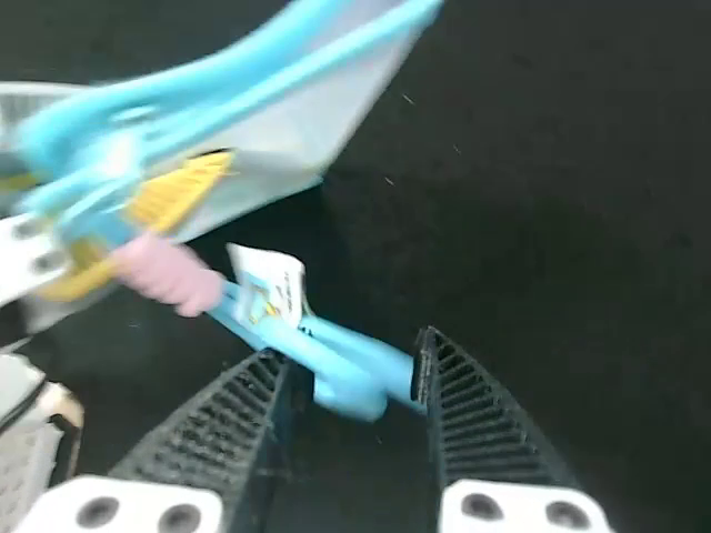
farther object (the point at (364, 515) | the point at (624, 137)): The point at (624, 137).
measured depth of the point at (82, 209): 142 mm.
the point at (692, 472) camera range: 278 mm.
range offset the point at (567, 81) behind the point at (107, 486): 268 mm.
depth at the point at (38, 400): 274 mm.
